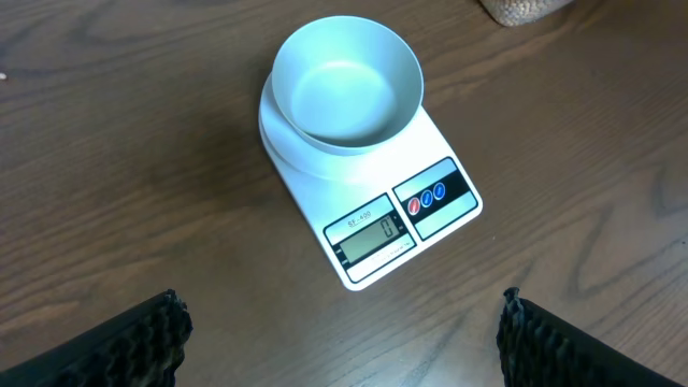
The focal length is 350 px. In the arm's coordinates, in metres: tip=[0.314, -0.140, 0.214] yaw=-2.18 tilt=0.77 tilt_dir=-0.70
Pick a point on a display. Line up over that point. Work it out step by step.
Display: pixel (381, 231)
Going straight down, the gripper lands at: (322, 308)
Error right in the picture ≈ 0.050 m
Error up in the picture ≈ 0.067 m
Picture right, in the arm's axes = (cos(yaw), sin(yaw)) = (cos(-2.18), sin(-2.18)) = (-0.572, -0.820)
Picture up, in the arm's axes = (-sin(yaw), cos(yaw)) = (0.820, -0.572)
Move = error right * picture right + error up * picture up = 0.050 * (-0.572, -0.820) + 0.067 * (0.820, -0.572) = (0.026, -0.079) m
Goal = tip + move = (0.314, -0.140) + (0.026, -0.079) = (0.340, -0.219) m
Distance to move = sqrt(0.026^2 + (-0.079)^2) = 0.083 m
Lined up already (within 0.02 m)? 0.083 >= 0.02, so no
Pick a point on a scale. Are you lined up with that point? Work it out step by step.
Scale: pixel (385, 199)
Going straight down, the gripper lands at: (322, 308)
Error right in the picture ≈ 0.053 m
Error up in the picture ≈ 0.095 m
Picture right, in the arm's axes = (cos(yaw), sin(yaw)) = (cos(-2.18), sin(-2.18)) = (-0.572, -0.820)
Picture up, in the arm's axes = (-sin(yaw), cos(yaw)) = (0.820, -0.572)
Move = error right * picture right + error up * picture up = 0.053 * (-0.572, -0.820) + 0.095 * (0.820, -0.572) = (0.048, -0.098) m
Goal = tip + move = (0.314, -0.140) + (0.048, -0.098) = (0.362, -0.238) m
Distance to move = sqrt(0.048^2 + (-0.098)^2) = 0.109 m
Lined up (within 0.02 m)? 0.109 >= 0.02, so no
